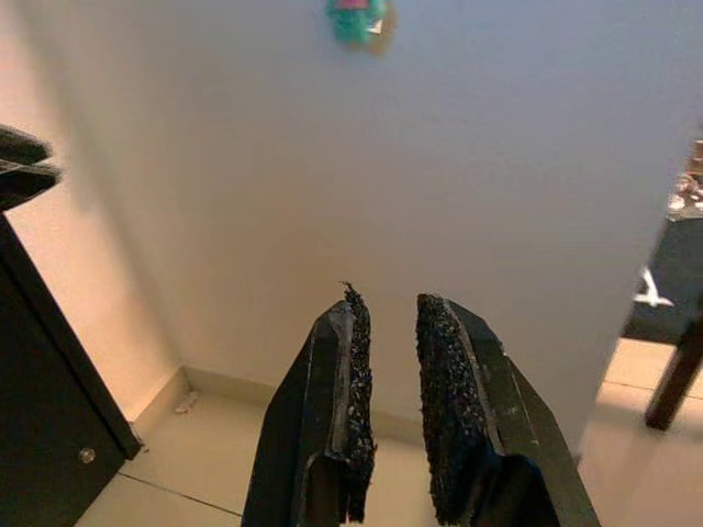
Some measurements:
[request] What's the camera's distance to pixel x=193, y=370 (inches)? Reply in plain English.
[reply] It's about 39.1 inches away.
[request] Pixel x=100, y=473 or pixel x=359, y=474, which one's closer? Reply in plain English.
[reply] Pixel x=359, y=474, by the look of it.
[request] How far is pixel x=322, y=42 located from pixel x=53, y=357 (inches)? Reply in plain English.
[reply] Close to 27.2 inches.
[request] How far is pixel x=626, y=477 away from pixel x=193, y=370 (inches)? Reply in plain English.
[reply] ~35.3 inches
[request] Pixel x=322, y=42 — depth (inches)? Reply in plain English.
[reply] Approximately 21.1 inches.
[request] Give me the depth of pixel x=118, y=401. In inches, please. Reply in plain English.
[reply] Its depth is about 37.3 inches.
